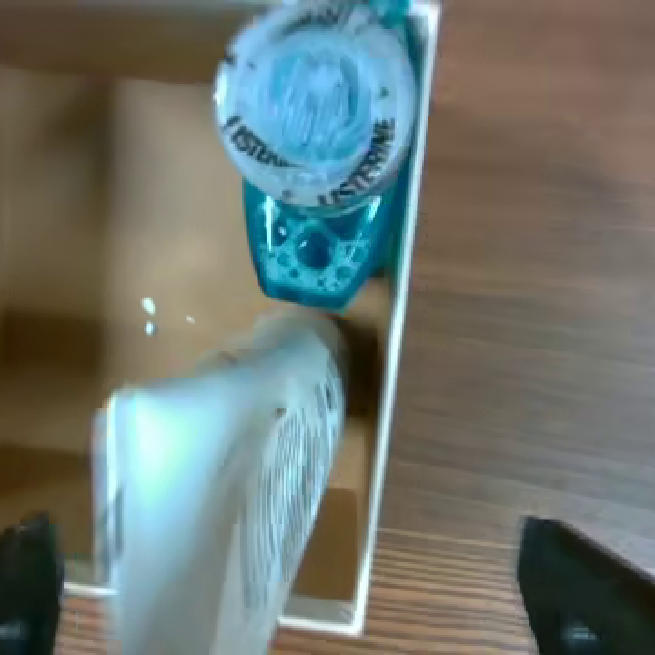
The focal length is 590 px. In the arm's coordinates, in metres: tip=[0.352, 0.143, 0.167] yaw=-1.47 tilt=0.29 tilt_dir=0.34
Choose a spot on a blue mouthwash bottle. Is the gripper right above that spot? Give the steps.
Blue mouthwash bottle: pixel (315, 110)
Where the gripper would land: (334, 347)
Error right in the picture: about -0.001 m
Error up in the picture: about 0.072 m
Picture right, in the arm's axes = (cos(yaw), sin(yaw)) = (cos(-1.47), sin(-1.47)) = (0.101, -0.995)
Picture up, in the arm's axes = (-sin(yaw), cos(yaw)) = (0.995, 0.101)
Move = error right * picture right + error up * picture up = -0.001 * (0.101, -0.995) + 0.072 * (0.995, 0.101) = (0.072, 0.008) m
Target = tip + move = (0.352, 0.143) + (0.072, 0.008) = (0.424, 0.151) m
Length of the move = sqrt(0.072^2 + 0.008^2) = 0.072 m
Lined up (within 0.02 m)? 0.072 >= 0.02, so no
